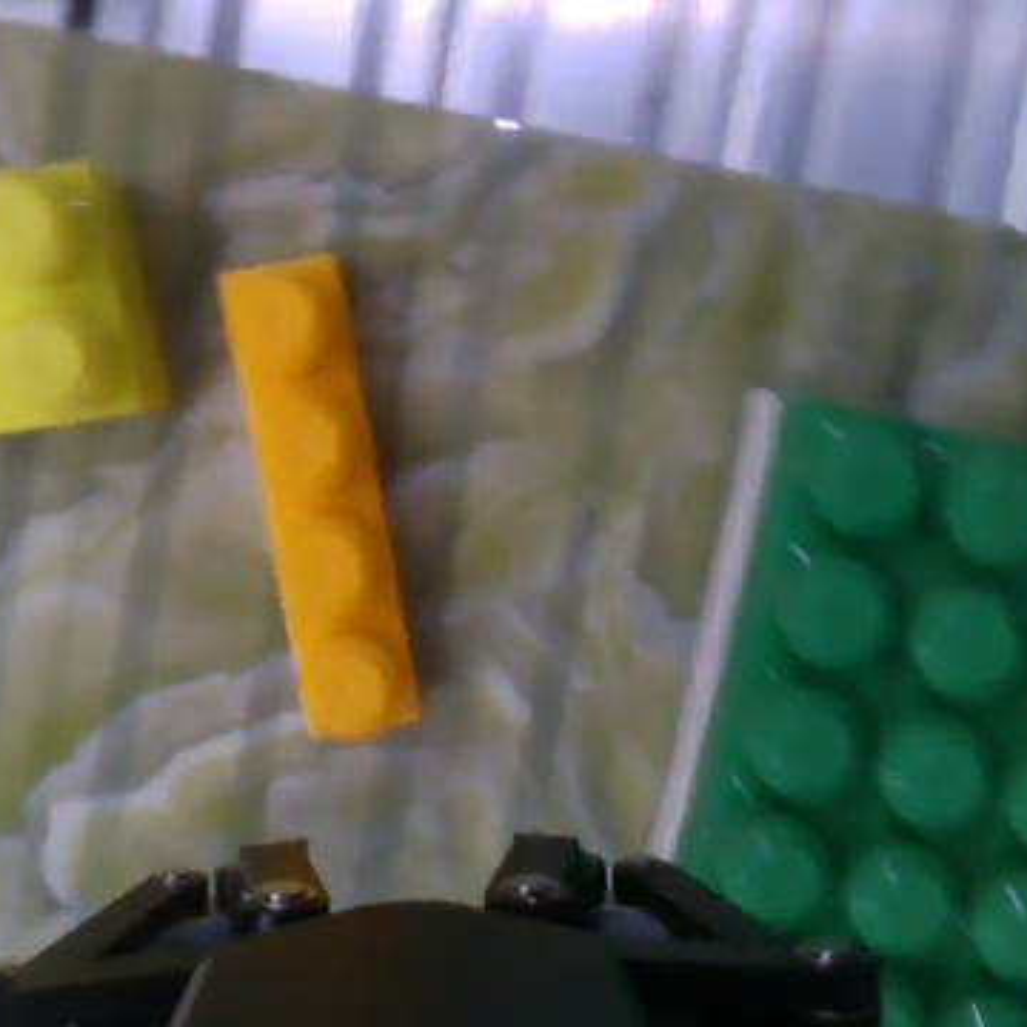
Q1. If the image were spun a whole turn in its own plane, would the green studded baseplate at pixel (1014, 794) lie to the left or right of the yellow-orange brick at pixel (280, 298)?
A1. right

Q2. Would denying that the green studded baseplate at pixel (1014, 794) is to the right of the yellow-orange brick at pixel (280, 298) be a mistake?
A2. yes

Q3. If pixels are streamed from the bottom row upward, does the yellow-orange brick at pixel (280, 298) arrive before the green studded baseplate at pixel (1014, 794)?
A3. no

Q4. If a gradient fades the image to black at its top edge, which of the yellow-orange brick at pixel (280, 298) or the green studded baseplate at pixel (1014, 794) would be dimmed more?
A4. the yellow-orange brick

